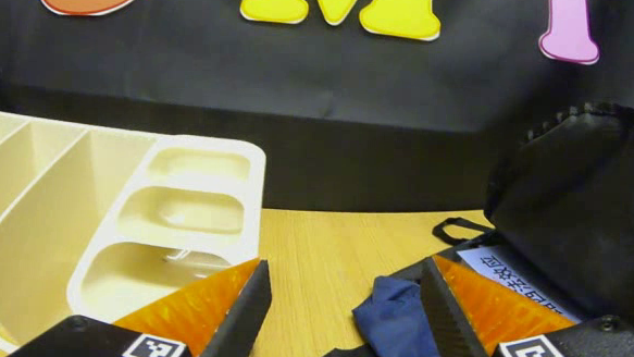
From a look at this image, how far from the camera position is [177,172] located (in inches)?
10.10

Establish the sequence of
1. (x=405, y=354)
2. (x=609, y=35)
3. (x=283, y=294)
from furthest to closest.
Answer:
(x=609, y=35) → (x=283, y=294) → (x=405, y=354)

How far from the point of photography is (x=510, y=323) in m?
0.089

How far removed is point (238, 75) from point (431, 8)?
13.71 inches

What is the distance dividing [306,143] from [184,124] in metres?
0.200

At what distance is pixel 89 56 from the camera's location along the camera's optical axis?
454 mm

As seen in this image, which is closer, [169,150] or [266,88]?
[169,150]

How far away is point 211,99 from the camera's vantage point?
50.8 centimetres

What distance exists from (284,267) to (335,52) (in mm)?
368

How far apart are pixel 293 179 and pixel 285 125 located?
0.102 meters

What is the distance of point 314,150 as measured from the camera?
1.828 feet

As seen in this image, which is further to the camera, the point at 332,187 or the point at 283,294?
the point at 332,187

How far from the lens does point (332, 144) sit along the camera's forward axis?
556mm

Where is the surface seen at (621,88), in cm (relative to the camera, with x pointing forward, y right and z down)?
(50.8, 66.0, -18.6)

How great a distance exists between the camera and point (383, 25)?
0.497 metres

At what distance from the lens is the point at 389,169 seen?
0.588 meters

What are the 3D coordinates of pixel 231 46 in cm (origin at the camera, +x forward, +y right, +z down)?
(48.7, -13.9, -22.6)
